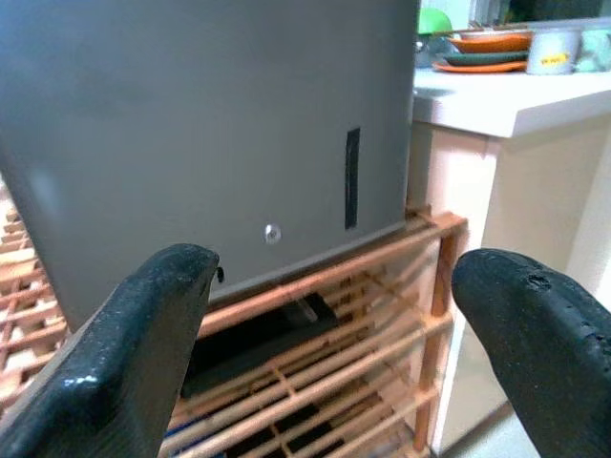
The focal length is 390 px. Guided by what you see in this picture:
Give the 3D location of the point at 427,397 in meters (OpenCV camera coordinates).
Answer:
(0.220, 0.314, 0.700)

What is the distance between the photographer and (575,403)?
64 mm

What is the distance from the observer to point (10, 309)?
1.392 ft

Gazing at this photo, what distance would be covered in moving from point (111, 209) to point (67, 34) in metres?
0.13

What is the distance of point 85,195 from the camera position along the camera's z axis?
297 mm

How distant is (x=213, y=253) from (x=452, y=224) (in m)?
0.46

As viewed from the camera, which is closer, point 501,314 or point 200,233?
point 501,314

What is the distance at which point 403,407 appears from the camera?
730mm

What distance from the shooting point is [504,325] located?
0.08 metres

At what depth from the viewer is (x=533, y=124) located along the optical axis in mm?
464

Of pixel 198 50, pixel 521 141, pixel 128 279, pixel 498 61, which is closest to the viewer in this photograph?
pixel 128 279

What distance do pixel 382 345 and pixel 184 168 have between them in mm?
481

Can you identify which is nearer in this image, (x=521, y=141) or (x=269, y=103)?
(x=269, y=103)

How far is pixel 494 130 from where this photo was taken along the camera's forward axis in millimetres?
444

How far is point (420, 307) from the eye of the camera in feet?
1.98

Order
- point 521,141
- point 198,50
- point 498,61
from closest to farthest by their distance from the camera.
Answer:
point 198,50 → point 521,141 → point 498,61

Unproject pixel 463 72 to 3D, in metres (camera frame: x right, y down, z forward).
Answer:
(0.331, -0.320, 0.809)

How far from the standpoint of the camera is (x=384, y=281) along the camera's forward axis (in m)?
0.65

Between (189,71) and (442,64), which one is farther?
(442,64)

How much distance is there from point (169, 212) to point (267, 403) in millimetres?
328

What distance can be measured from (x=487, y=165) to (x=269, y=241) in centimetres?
28.1

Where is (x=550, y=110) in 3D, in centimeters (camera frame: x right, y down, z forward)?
(29.8, -13.9, 47.0)

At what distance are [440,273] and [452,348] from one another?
16.8 centimetres
